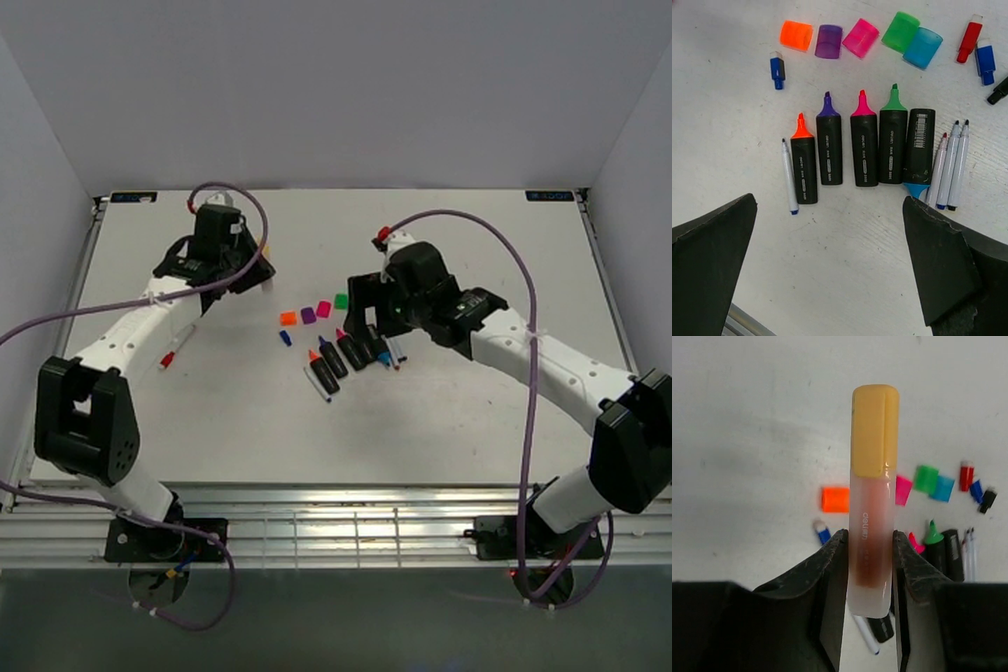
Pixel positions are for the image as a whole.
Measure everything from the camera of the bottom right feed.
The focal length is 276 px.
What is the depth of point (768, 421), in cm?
25.3
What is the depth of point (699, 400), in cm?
22.7
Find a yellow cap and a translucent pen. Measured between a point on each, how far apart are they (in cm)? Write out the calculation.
Yellow cap: pixel (874, 428), depth ≈ 12.9 cm
Translucent pen: pixel (871, 547), depth ≈ 13.6 cm
Difference in the image plane ≈ 5.7 cm
Depth difference = 13.6 - 12.9 = 0.7 cm
Distance = sqrt(difference in the image plane^2 + depth difference^2) = sqrt(5.7^2 + 0.7^2) = 5.7 cm
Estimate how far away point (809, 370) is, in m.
0.262
